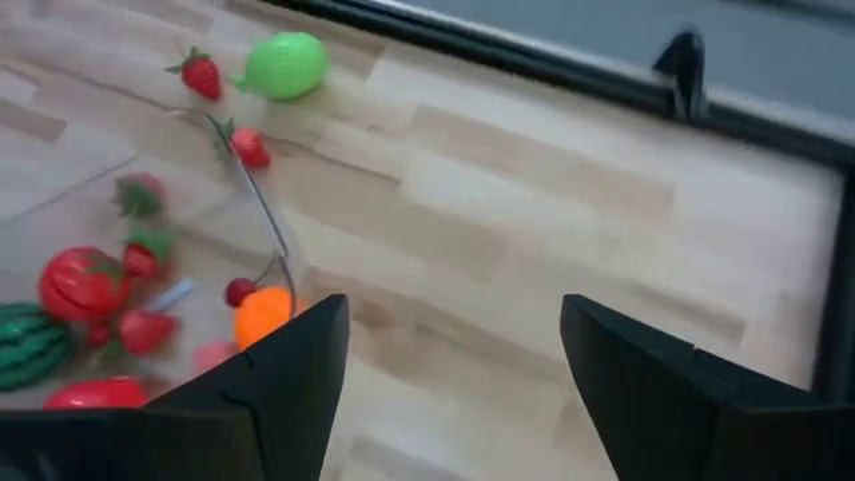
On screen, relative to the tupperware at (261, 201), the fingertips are lower.
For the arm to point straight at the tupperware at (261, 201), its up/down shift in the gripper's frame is 4 cm down.
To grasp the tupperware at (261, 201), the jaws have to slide left.
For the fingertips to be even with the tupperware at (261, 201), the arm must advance 26 cm.
